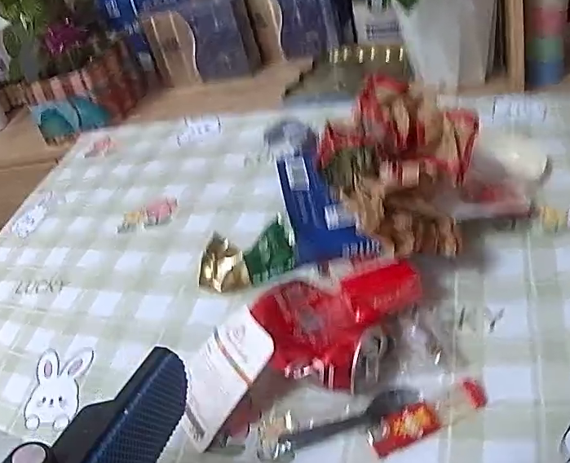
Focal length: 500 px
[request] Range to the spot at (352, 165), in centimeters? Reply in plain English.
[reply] The spot at (352, 165) lies at roughly 38.9 cm from the camera.
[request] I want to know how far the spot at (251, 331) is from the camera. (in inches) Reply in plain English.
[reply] The spot at (251, 331) appears at a camera distance of 14.3 in.
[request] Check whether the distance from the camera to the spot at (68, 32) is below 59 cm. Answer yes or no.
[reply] No
